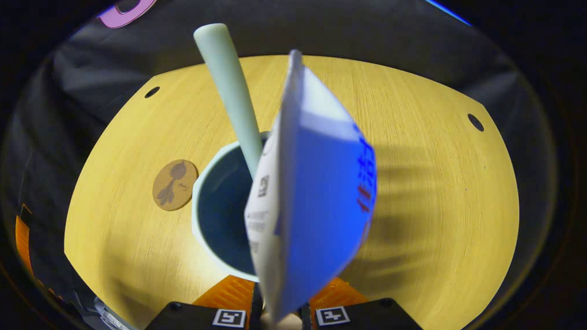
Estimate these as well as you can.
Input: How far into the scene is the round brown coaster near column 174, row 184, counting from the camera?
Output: 204 mm
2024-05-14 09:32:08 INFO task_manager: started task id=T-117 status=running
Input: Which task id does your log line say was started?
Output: The log line says task T-117 was started.
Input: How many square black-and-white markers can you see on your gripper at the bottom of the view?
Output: Two markers
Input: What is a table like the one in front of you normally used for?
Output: It is normally used for putting things on or working at.
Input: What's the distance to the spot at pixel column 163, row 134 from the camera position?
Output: 256 mm
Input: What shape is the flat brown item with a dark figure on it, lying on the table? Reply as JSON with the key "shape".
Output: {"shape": "round"}
